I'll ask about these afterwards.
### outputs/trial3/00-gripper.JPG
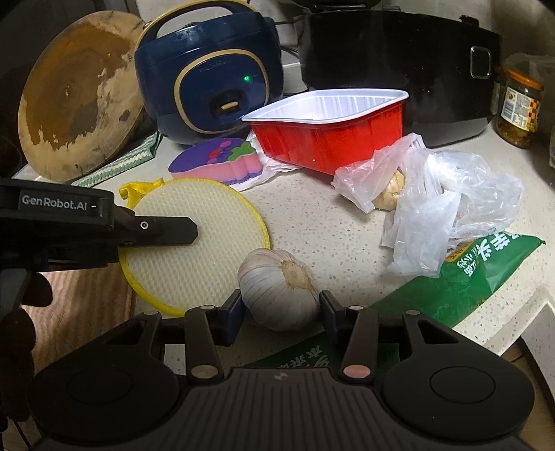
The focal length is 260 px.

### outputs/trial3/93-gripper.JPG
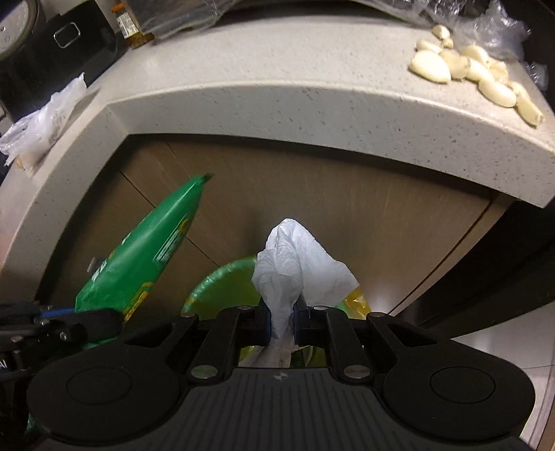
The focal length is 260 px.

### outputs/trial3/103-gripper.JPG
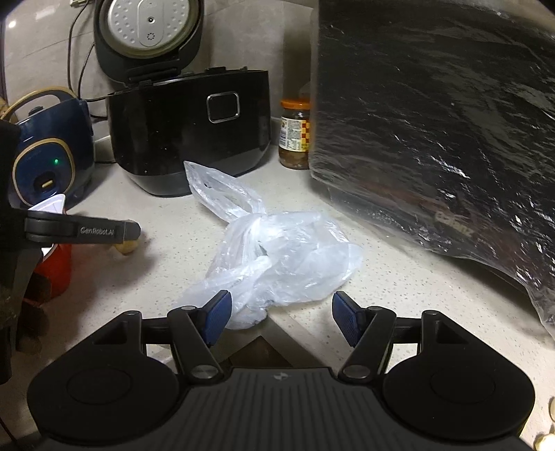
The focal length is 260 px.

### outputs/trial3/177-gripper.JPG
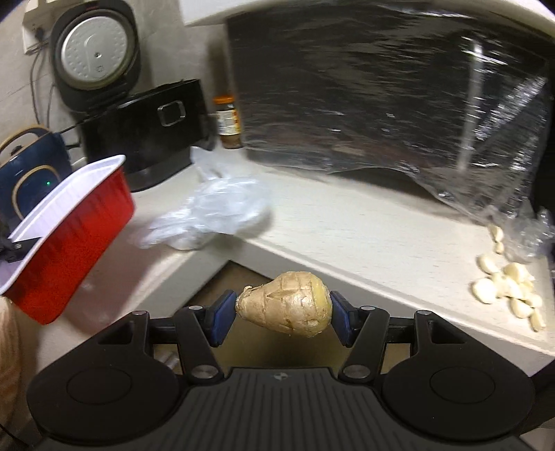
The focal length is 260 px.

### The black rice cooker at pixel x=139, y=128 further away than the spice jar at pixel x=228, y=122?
Nope

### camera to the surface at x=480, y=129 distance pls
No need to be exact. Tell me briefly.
Somewhere near 197 mm.

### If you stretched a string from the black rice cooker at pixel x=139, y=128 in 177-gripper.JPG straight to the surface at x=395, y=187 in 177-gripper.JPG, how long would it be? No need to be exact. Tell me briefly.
Close to 436 mm.

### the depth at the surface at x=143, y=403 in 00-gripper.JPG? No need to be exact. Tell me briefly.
The surface at x=143, y=403 in 00-gripper.JPG sits about 42 mm away.

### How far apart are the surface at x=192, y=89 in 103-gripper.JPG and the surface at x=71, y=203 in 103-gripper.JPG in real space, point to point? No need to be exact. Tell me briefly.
Estimated: 320 mm.

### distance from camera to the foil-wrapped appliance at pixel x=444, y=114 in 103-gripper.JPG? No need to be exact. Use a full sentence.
The camera is 176 mm from the foil-wrapped appliance at pixel x=444, y=114 in 103-gripper.JPG.

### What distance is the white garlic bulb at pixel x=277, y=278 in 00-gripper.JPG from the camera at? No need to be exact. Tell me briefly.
It's roughly 122 mm from the lens.

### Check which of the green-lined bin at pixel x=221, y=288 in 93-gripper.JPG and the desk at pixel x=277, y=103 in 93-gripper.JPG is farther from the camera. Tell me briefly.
The green-lined bin is deeper.

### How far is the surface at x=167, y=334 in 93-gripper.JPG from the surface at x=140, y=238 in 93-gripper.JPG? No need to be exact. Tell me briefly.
They're about 101 mm apart.

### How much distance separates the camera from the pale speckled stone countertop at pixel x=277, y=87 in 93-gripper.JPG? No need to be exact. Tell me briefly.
It's 166 mm away.

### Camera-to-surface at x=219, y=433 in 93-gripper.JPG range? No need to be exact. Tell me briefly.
Roughly 37 mm from the viewpoint.

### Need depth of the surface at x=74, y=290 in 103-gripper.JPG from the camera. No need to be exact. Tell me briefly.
The surface at x=74, y=290 in 103-gripper.JPG sits about 217 mm away.

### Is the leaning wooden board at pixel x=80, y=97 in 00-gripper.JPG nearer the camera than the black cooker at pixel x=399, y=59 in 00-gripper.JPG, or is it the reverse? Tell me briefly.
The nearer one is the black cooker.

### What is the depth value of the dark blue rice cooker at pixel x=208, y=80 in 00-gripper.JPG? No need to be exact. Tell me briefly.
It's 259 mm away.

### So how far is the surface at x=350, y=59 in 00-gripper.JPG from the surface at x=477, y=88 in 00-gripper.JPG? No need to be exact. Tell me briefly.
I'd say 163 mm.

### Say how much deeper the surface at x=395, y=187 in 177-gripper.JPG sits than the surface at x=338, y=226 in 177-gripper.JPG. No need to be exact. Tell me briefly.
Something like 53 mm.

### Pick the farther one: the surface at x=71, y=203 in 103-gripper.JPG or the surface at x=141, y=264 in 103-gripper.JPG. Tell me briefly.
The surface at x=71, y=203 in 103-gripper.JPG is more distant.

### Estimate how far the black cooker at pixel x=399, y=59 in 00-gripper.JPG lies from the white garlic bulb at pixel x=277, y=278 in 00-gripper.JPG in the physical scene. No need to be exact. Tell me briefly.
Approximately 256 mm.

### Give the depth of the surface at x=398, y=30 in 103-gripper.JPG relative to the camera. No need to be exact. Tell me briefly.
Approximately 162 mm.

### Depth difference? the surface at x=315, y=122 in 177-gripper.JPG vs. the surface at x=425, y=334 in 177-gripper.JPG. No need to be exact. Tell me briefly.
By about 260 mm.

